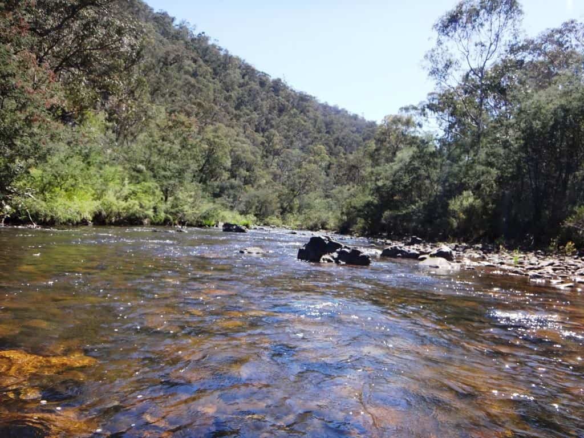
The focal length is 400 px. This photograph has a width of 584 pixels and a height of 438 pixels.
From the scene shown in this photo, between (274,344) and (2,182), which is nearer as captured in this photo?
(274,344)

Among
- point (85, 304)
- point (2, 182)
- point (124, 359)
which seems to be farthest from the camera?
point (2, 182)

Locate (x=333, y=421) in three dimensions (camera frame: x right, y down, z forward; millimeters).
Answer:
(270, 1301, 2568)

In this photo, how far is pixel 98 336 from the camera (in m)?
3.82

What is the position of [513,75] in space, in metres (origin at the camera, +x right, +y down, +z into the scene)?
(16.19, -10.48, 29.16)

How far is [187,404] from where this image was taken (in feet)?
8.69

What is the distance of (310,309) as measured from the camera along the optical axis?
5535mm

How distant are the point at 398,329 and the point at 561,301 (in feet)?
13.6

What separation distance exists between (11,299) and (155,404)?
331 centimetres

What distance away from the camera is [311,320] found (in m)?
4.97

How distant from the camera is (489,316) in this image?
577 centimetres

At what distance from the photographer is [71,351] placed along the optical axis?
133 inches

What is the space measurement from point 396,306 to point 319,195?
49600 millimetres

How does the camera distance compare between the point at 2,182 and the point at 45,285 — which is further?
the point at 2,182

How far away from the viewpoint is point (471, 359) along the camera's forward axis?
12.8 feet

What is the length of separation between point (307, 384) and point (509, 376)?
1842mm

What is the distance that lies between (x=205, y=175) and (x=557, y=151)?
34062mm

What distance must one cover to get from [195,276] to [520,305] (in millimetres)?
5693

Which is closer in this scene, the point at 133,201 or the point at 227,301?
the point at 227,301

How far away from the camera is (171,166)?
29.6 m

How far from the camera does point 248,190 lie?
51406 mm

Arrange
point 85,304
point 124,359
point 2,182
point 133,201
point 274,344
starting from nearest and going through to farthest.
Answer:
point 124,359 < point 274,344 < point 85,304 < point 2,182 < point 133,201

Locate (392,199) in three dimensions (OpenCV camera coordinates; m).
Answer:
(8.06, -1.53, 31.95)
